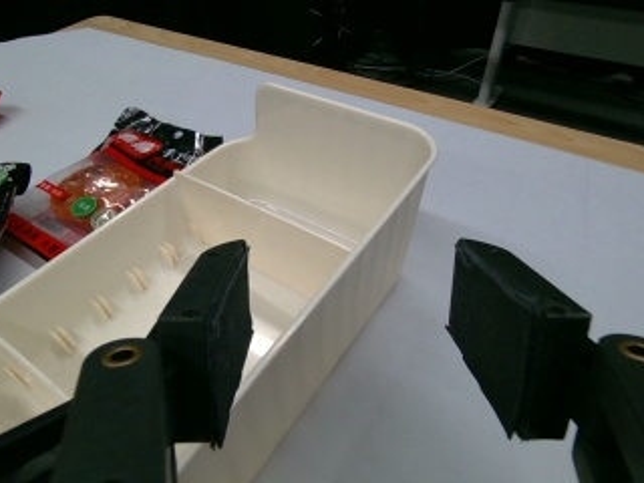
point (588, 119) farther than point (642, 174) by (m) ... 1.291
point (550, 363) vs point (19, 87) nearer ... point (550, 363)
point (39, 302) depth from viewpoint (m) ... 0.212
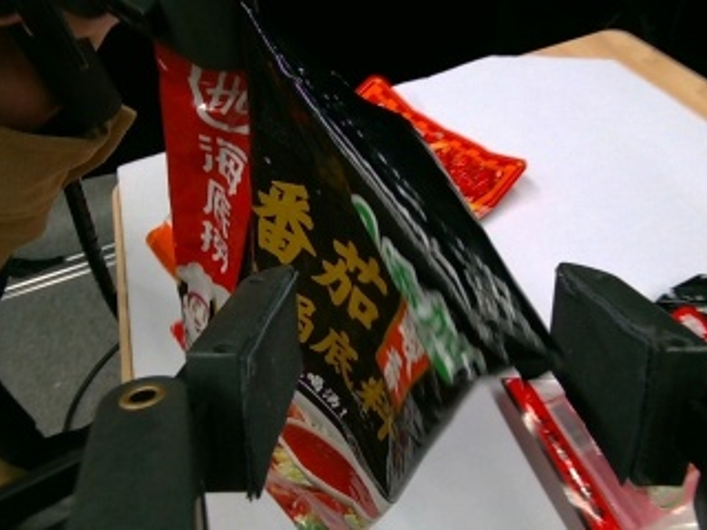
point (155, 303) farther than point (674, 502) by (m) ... 0.134
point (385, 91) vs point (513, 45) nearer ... point (385, 91)
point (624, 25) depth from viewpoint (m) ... 1.296
